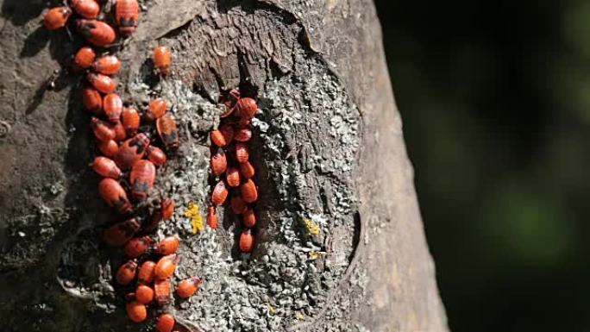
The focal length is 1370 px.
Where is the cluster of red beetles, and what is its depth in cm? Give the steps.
Pixel: (235, 165)
Endpoints: (233, 90), (240, 249)
Size in the image = √((240 - 233)² + (249 - 90)²) = 159 px
Physical size ≈ 3.7 cm
Depth = focal length × physical size / size in the image = 1370 × 3.7 / 159 = 31.9 cm
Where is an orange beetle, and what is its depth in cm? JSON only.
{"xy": [96, 32], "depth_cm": 28.3}
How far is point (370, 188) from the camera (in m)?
0.337
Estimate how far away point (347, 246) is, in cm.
33.1
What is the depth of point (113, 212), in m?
0.293
